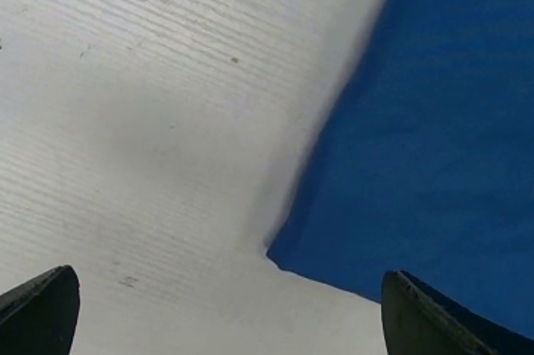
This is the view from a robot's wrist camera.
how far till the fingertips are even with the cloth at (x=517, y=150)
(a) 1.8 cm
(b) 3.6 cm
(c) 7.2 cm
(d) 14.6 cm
d
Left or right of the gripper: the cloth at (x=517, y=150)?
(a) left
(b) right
b
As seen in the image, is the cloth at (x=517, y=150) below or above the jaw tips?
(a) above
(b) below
a
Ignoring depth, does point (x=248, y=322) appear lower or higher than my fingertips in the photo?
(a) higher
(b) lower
b
